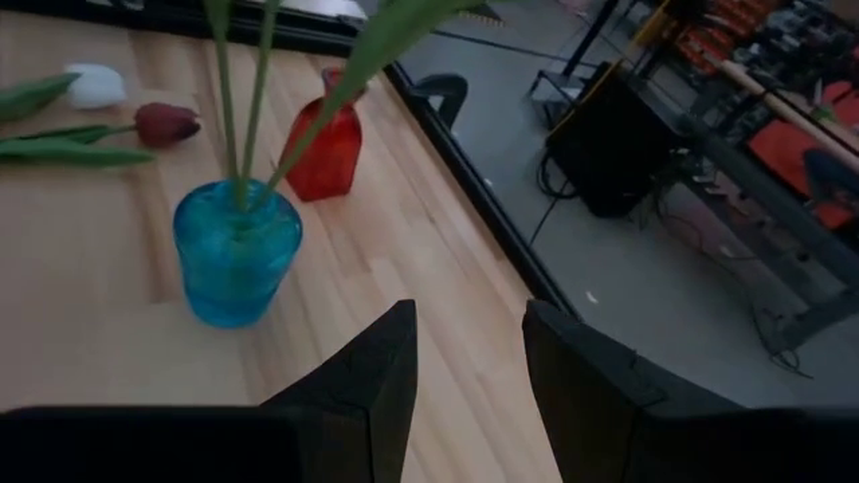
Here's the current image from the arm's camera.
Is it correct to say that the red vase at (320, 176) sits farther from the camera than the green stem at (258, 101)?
yes
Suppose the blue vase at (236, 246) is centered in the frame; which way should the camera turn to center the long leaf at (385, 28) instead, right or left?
right
